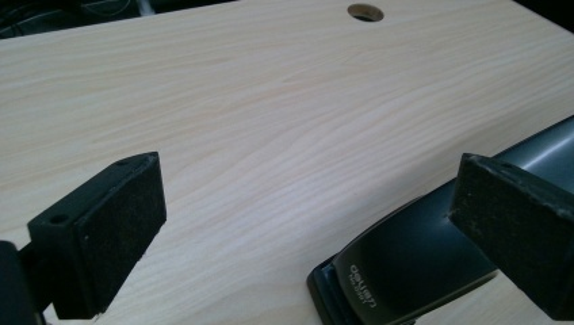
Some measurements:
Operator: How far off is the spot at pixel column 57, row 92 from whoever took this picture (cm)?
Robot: 26.3cm
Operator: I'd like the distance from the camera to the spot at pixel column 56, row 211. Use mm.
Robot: 61mm
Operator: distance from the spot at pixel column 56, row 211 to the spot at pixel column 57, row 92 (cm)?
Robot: 26.7cm
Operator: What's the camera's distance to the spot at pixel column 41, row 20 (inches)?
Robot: 54.3in
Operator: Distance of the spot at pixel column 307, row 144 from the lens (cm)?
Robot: 25.1cm
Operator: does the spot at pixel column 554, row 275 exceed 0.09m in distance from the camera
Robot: no
